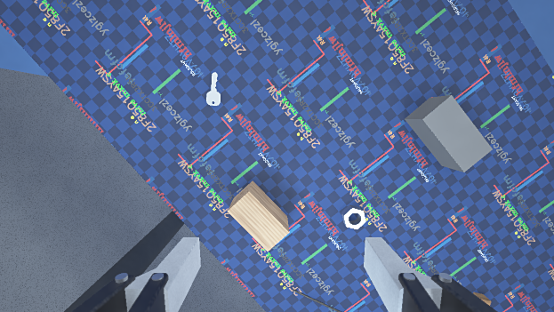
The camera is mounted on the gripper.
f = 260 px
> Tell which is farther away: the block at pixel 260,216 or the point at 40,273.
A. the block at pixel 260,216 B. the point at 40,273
B
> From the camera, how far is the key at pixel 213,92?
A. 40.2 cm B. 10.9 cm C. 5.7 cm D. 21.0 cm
A
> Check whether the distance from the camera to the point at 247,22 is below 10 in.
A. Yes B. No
B
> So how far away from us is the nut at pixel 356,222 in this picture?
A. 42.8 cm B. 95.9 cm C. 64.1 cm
A
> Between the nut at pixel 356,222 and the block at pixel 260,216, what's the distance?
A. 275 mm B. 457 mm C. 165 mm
C
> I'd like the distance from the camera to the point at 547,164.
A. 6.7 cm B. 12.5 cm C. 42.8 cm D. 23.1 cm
C
